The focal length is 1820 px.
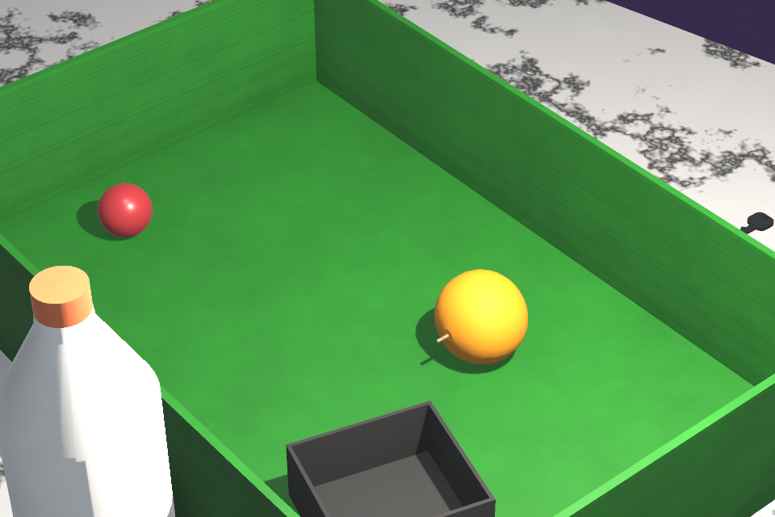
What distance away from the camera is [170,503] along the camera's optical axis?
1.01m

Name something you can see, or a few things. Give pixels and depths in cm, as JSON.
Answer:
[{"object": "ball", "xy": [124, 210], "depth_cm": 141.1}]

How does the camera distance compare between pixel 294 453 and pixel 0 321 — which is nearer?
pixel 294 453

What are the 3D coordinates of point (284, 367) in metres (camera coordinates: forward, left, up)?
(1.320, 0.075, -0.079)

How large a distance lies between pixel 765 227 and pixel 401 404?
35.3cm

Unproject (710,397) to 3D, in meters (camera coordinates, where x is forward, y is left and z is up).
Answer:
(1.293, -0.229, -0.098)

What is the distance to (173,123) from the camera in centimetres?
152.4

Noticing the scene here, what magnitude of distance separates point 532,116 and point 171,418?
15.99 inches

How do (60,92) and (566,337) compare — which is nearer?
(566,337)

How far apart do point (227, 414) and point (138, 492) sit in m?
0.32

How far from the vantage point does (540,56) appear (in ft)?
5.40

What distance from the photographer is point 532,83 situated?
1.61 meters

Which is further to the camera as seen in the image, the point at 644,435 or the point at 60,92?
the point at 60,92

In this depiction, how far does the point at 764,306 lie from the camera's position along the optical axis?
1.26m

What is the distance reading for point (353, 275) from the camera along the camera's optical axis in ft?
4.60

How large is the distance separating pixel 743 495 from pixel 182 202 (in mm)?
531

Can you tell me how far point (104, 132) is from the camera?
1.48 metres

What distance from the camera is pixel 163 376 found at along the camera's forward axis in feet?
4.31
